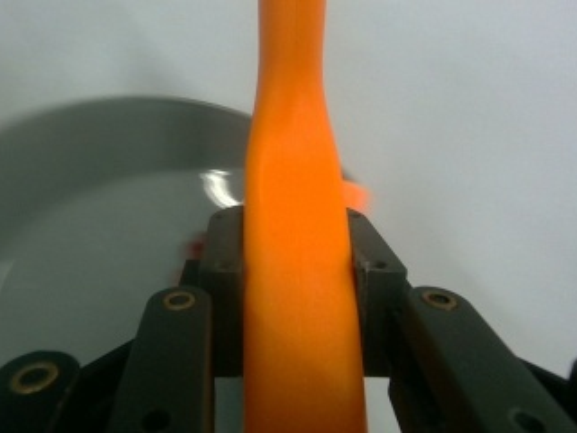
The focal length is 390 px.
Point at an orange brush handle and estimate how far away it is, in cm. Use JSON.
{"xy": [302, 363], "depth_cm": 7.3}
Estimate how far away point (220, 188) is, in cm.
17.3
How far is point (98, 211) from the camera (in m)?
0.172
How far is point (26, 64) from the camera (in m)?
0.213
